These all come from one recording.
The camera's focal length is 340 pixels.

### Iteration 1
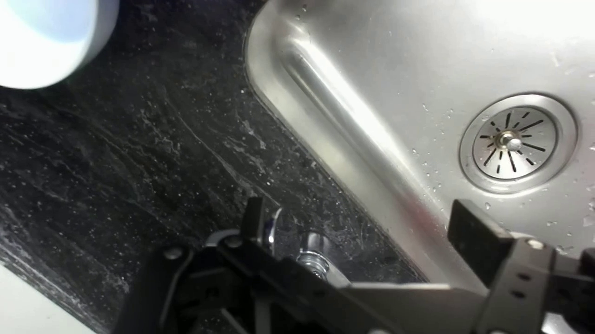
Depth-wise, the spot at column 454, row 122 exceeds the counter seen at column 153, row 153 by 10.6 centimetres.

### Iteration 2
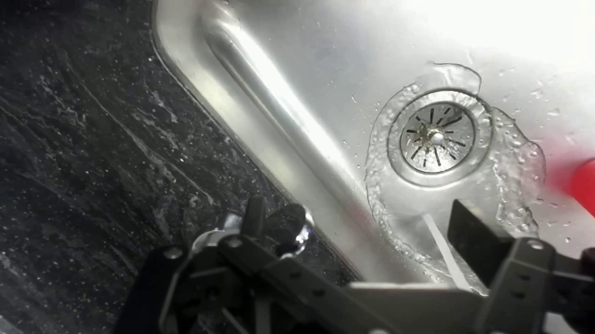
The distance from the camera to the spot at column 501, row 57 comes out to 34.4 centimetres.
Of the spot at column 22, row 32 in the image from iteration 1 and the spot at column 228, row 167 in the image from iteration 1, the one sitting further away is the spot at column 228, row 167 in the image from iteration 1.
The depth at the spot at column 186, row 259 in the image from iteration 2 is 10.4 centimetres.
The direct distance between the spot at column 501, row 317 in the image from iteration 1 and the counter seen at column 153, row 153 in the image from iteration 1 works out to 23.7 centimetres.
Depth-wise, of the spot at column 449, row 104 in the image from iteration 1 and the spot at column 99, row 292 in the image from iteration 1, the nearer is the spot at column 99, row 292 in the image from iteration 1.
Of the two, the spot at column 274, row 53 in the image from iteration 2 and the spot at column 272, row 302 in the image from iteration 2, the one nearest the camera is the spot at column 272, row 302 in the image from iteration 2.
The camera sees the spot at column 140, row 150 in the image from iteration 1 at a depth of 25.2 centimetres.
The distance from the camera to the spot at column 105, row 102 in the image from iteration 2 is 22.8 centimetres.
